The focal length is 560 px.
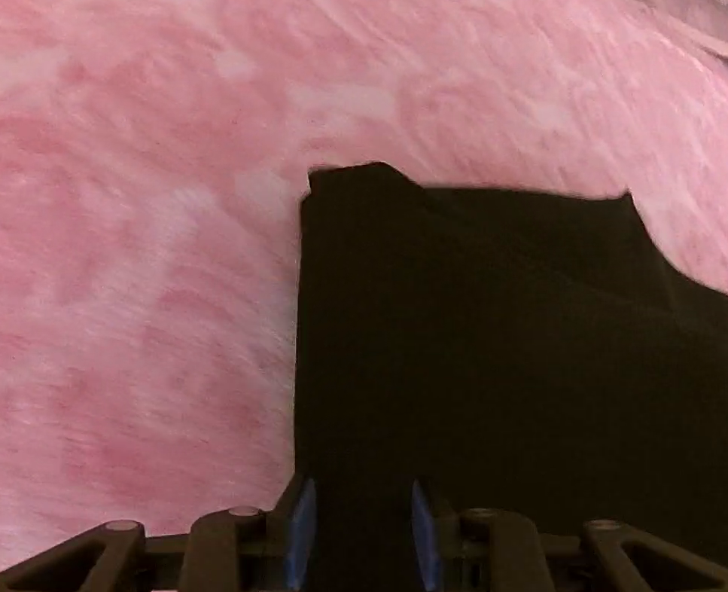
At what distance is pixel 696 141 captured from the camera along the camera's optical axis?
1.830ft

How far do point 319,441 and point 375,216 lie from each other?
0.330ft

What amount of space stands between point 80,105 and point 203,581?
22.4 centimetres

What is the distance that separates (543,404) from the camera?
21.0cm

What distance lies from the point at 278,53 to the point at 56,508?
257 millimetres

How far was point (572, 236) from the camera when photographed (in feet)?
0.941

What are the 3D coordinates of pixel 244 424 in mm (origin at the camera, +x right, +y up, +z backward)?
(-41, -43, -184)

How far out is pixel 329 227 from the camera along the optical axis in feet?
0.749

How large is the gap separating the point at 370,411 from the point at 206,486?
2.36 inches

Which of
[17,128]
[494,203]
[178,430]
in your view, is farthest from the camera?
[494,203]

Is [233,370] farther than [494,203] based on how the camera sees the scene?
No

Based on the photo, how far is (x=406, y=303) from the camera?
0.215m

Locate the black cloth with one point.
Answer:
(499, 353)

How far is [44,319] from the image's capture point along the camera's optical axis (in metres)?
0.169

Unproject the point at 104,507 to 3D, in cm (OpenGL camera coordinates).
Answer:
(-8.0, -6.3, -15.0)

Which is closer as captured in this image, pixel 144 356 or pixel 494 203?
pixel 144 356

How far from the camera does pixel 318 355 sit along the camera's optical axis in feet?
0.649

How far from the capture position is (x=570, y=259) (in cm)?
27.4
